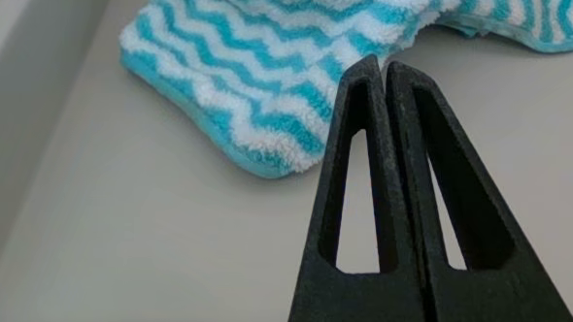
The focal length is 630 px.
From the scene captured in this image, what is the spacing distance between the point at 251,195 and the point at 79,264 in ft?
0.242

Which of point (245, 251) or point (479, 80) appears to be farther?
point (479, 80)

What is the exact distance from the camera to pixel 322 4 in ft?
0.904

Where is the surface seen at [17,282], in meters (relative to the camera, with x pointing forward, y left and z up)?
(0.263, 0.105, -0.047)

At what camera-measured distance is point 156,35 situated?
32.8cm

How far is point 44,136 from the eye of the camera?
305 millimetres

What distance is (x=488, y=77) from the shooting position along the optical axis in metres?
0.317

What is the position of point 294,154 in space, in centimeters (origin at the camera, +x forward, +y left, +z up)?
(26.3, -0.4, 0.3)

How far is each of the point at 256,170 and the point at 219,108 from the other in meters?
0.035

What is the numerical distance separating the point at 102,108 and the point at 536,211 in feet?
0.696

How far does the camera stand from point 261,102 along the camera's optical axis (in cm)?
27.9

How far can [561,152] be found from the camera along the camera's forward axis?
0.284 m

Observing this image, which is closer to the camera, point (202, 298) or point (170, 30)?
point (202, 298)

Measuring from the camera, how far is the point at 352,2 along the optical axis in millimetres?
262

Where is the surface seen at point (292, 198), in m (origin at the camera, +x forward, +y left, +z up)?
(0.276, -0.003, -0.016)

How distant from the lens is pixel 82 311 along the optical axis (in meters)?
0.252

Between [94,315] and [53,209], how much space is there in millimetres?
58

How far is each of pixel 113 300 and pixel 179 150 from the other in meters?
0.075

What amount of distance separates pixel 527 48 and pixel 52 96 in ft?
0.808

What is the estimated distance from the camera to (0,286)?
26.2 cm

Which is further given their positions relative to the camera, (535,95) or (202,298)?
(535,95)
